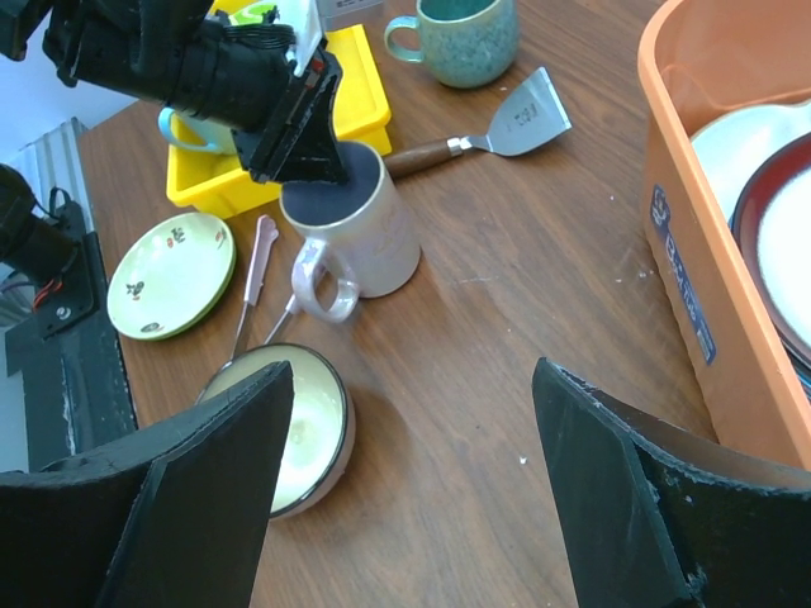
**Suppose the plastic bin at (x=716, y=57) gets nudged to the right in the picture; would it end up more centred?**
No.

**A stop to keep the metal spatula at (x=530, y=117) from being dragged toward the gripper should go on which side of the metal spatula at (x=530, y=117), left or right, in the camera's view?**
Left.

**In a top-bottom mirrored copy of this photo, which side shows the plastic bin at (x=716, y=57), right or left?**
Right.

